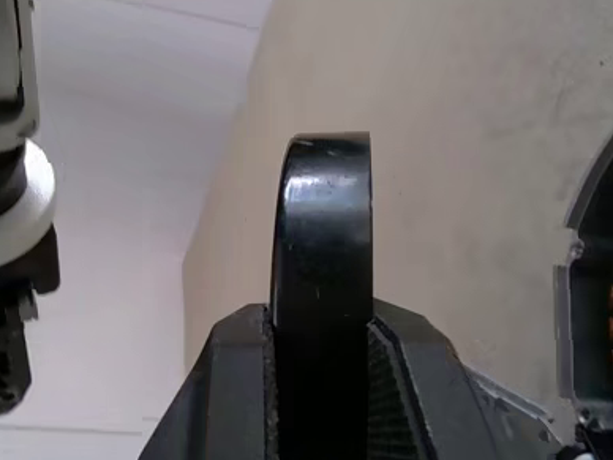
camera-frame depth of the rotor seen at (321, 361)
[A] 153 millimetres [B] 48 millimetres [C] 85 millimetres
C
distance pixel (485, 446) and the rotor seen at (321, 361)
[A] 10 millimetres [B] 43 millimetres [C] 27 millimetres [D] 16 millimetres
C
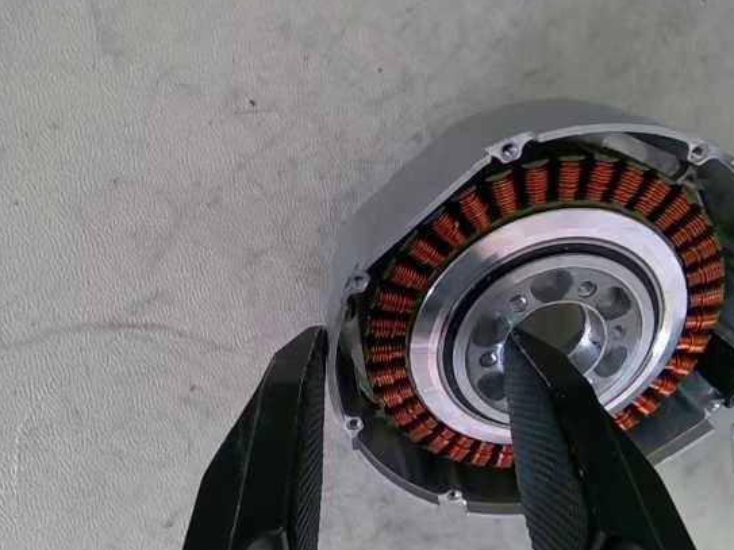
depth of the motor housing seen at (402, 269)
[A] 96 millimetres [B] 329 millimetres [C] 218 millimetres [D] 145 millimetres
A
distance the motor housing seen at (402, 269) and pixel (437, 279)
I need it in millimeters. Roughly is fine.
7 millimetres
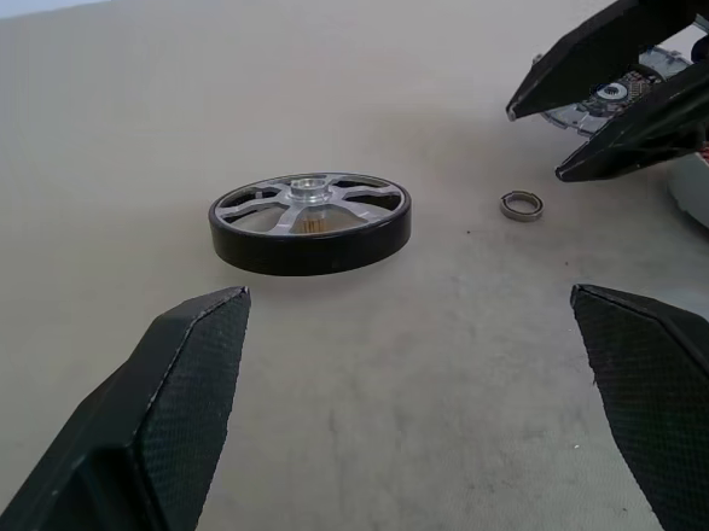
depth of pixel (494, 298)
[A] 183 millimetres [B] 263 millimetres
A
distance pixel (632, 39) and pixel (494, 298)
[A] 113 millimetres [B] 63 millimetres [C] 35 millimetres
A
